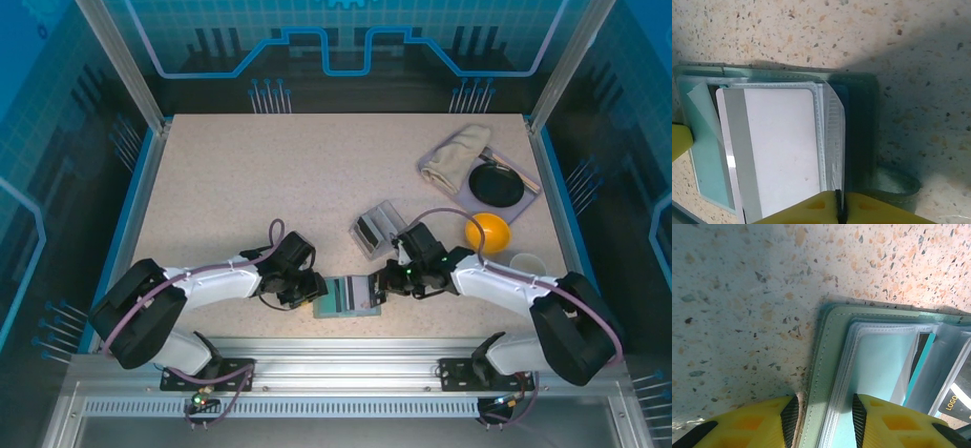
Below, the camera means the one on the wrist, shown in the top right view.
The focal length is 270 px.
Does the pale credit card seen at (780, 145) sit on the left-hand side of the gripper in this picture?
yes
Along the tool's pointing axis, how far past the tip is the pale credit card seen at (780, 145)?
about 0.047m
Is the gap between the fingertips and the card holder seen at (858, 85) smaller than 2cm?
no
